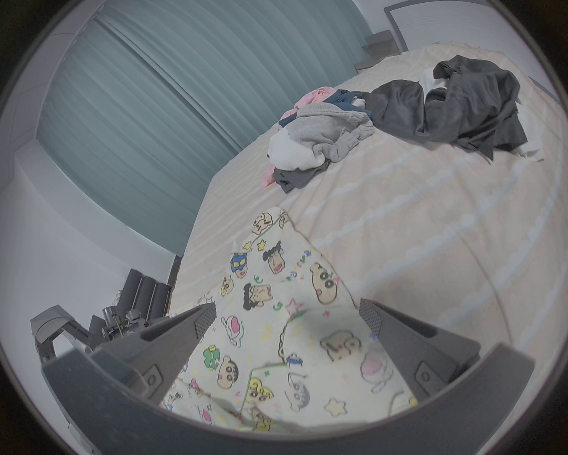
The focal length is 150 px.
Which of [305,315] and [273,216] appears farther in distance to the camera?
[273,216]

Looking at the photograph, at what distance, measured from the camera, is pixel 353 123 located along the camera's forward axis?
293 millimetres

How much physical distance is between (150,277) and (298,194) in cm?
203.1

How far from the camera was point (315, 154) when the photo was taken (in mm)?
297

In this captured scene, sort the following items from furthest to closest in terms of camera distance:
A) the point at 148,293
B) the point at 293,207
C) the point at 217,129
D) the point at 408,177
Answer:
the point at 148,293
the point at 217,129
the point at 293,207
the point at 408,177

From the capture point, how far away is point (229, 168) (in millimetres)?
944

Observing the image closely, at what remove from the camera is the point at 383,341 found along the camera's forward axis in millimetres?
64

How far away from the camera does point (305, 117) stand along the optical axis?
1.045 feet

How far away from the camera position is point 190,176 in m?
1.328

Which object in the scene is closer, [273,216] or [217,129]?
[273,216]

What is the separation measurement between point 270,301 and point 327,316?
0.102m

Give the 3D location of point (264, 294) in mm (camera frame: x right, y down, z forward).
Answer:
(-32, 108, 234)

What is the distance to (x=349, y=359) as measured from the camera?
0.390ft

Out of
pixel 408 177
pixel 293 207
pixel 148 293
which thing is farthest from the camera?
pixel 148 293

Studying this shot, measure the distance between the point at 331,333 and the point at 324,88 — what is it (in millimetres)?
580

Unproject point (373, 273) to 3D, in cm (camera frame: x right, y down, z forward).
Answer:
(10.5, 5.3, 16.0)

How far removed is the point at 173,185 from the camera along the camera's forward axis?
1.338 meters

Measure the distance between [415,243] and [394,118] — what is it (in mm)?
311

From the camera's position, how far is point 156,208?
4.688ft

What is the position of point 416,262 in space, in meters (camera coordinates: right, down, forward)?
(0.147, 0.038, 0.135)

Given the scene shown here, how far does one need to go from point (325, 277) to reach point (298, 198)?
0.608 feet

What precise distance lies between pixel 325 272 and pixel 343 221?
0.084 metres

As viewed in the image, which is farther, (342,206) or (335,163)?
(335,163)
